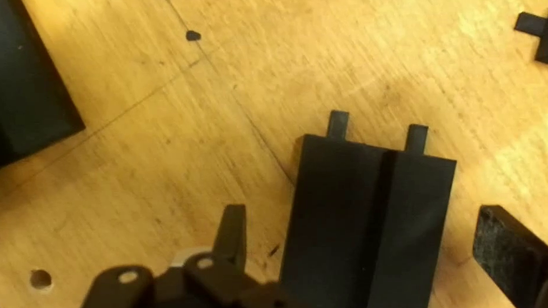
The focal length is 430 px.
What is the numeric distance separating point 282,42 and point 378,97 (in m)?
0.049

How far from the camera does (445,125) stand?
0.190 meters

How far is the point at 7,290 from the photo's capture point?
19.7 centimetres

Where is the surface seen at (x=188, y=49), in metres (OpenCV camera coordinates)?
(-0.037, -0.046, 0.190)

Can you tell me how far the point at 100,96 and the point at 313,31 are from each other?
9.8 centimetres

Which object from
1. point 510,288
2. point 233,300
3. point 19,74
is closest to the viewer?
point 233,300

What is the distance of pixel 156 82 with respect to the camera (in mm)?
191

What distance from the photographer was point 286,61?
190mm

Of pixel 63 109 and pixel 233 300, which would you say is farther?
pixel 63 109

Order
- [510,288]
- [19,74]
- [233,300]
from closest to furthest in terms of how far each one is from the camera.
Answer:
[233,300]
[510,288]
[19,74]

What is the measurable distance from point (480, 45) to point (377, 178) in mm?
75

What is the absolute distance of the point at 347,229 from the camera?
0.603ft

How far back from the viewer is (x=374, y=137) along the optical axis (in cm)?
19.1

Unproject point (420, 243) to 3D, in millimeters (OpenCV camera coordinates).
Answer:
(61, 37, 179)

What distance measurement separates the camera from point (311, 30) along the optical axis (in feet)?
0.620

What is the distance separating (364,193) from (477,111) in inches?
2.49

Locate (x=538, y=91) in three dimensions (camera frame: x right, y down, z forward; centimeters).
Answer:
(11.7, -2.7, 18.9)

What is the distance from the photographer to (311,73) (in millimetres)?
190

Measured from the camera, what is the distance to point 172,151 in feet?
0.632

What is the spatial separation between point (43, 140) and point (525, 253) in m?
0.181

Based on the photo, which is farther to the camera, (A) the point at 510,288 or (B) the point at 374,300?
(B) the point at 374,300

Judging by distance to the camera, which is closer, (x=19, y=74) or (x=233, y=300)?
(x=233, y=300)

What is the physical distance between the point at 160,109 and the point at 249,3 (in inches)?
2.39
